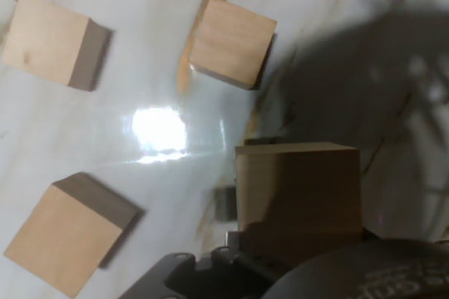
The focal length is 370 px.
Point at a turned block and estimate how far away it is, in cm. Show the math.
Location: (234, 32)
Endpoints: (196, 30), (264, 56)
Size in pixels = sqrt((264 - 196)^2 + (56 - 30)^2) = 73 px
Actual size: about 5.2 cm
Depth = focal length * actual size / size in pixels = 370 * 5.2 / 73 = 26.4 cm
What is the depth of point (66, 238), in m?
0.26
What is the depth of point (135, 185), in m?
0.32
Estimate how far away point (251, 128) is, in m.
0.32
